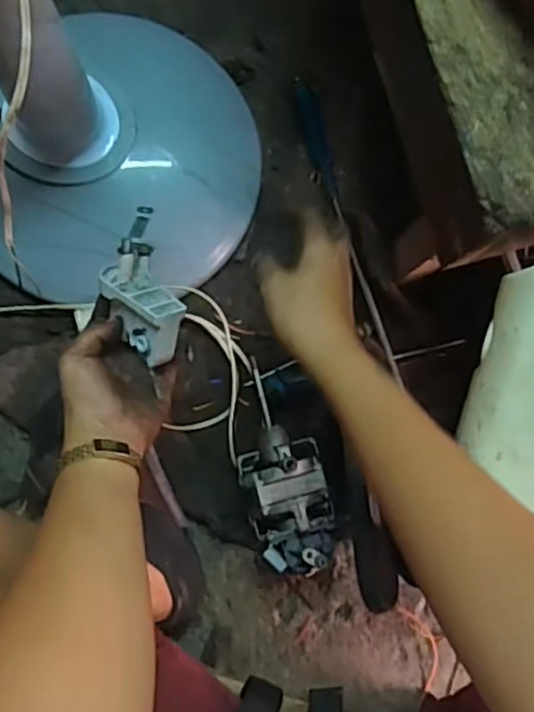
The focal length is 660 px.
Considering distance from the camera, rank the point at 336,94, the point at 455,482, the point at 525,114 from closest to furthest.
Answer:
the point at 455,482 < the point at 525,114 < the point at 336,94

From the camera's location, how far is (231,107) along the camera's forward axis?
671 mm

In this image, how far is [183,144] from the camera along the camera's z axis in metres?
0.65

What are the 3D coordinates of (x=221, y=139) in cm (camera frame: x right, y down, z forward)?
(-4.5, -21.5, 66.1)

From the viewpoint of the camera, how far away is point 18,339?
2.138 feet

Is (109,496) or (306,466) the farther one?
(306,466)

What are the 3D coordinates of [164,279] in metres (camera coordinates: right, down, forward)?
(-0.100, -0.075, 0.655)

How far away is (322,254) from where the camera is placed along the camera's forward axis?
0.45 metres

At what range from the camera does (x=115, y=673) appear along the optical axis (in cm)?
30.5

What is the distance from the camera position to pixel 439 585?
334 mm

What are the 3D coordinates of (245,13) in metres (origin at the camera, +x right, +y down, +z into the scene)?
(-0.023, -0.368, 0.720)

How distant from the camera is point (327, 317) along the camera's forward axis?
42.1 cm

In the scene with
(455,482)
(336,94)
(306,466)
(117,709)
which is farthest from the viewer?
(336,94)

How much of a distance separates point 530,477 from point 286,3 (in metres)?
0.58

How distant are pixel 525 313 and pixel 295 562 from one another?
0.34 m

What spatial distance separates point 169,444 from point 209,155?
28.6 centimetres

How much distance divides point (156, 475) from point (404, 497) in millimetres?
323

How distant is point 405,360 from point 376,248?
0.398ft

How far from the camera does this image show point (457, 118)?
37.2cm

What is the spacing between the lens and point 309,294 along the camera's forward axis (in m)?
0.43

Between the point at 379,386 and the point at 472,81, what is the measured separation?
0.18 meters

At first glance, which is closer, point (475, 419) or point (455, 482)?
point (455, 482)

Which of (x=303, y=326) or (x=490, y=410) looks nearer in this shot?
(x=490, y=410)
